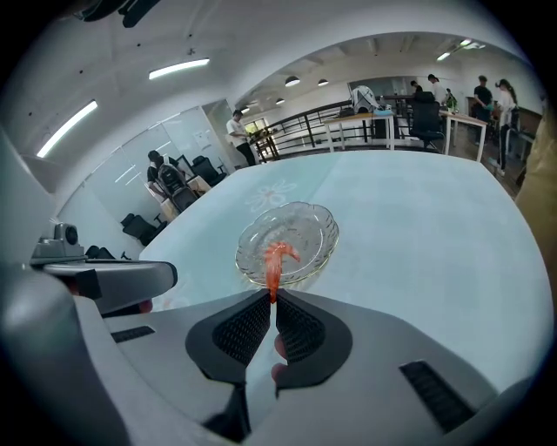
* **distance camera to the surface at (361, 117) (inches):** 47.1
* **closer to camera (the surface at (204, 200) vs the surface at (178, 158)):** surface at (204, 200)
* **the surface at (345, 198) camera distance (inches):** 9.5
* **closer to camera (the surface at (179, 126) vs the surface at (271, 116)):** surface at (179, 126)
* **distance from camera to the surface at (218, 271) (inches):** 8.9
